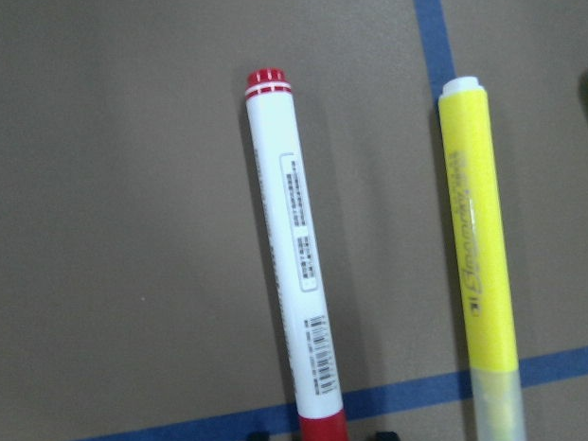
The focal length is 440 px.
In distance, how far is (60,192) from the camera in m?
0.148

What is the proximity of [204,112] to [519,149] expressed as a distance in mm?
113

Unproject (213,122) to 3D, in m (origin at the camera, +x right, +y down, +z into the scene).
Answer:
(-0.028, -0.034, 0.152)

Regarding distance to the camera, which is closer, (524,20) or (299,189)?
(299,189)

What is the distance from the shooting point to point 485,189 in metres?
0.143

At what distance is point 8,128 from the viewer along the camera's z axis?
0.486 feet

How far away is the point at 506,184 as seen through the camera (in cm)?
15.8

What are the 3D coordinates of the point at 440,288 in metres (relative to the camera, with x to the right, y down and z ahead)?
(0.051, 0.024, 0.155)

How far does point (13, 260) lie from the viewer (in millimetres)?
147

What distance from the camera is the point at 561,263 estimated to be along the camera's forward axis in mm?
158

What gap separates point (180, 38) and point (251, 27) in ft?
0.082

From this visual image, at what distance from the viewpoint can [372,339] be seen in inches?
6.02

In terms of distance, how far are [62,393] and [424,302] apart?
0.127 meters

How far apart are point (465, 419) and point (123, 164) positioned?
0.485 feet

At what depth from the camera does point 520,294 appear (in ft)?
0.513

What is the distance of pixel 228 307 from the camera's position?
0.494 ft

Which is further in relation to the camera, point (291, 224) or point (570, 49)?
point (570, 49)

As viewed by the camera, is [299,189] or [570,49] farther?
[570,49]

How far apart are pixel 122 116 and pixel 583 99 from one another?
0.165 m

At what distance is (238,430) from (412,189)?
10.2cm

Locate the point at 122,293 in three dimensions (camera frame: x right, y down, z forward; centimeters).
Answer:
(-5.8, 2.5, 14.9)
